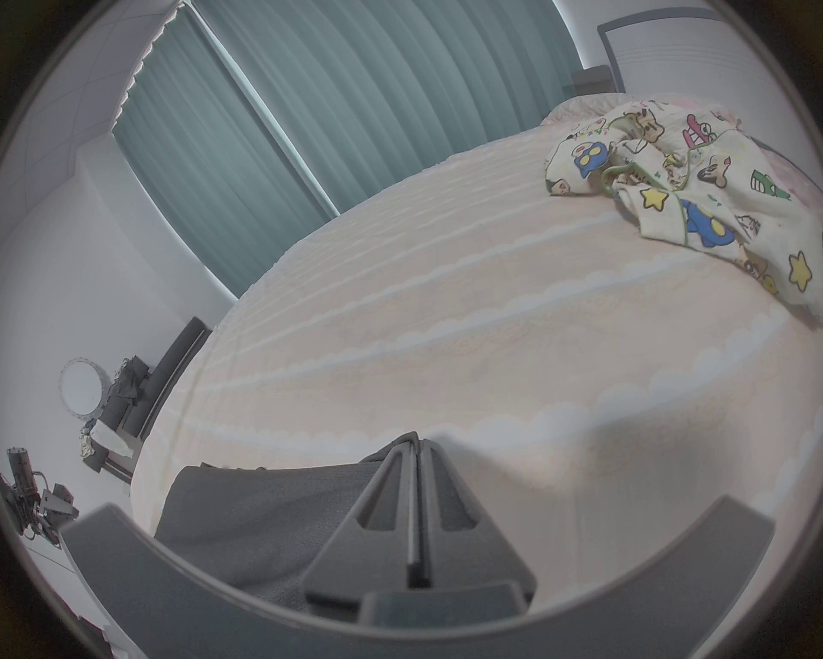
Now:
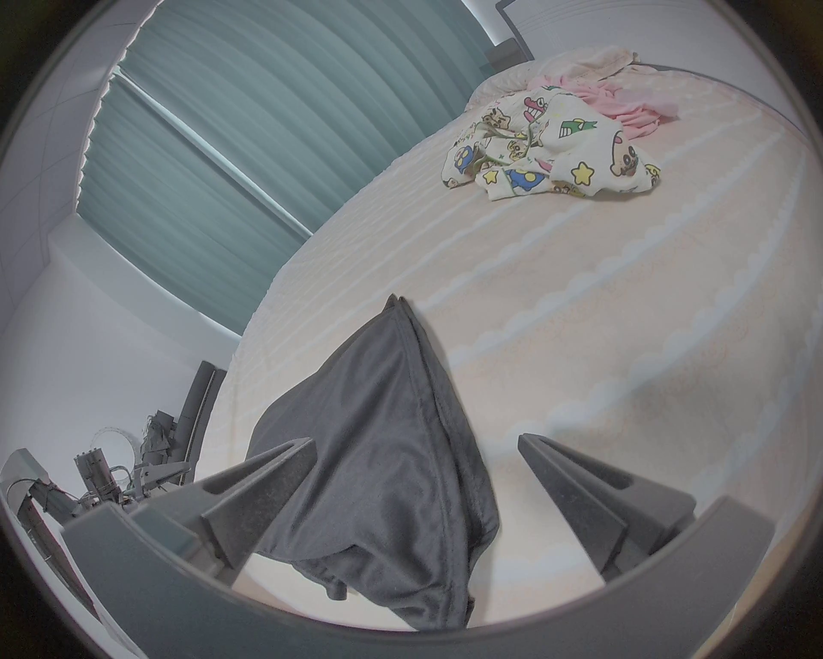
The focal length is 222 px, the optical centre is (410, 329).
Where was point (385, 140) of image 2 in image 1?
[445, 134]
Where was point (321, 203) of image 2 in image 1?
[357, 184]
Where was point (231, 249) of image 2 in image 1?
[251, 208]
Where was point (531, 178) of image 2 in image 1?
[719, 230]
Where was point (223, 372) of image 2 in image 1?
[209, 334]
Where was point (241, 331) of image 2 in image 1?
[238, 296]
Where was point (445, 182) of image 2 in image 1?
[550, 182]
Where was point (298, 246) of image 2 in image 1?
[321, 223]
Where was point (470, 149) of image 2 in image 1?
[603, 148]
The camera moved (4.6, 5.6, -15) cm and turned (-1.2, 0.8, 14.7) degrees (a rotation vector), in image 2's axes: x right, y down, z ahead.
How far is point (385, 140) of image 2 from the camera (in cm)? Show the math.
Same point in image 1: (445, 134)
Lens distortion: too large to triangulate
Depth: about 113.4 cm
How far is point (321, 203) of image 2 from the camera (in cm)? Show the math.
Same point in image 1: (357, 184)
Lens distortion: too large to triangulate
Depth: about 137.4 cm
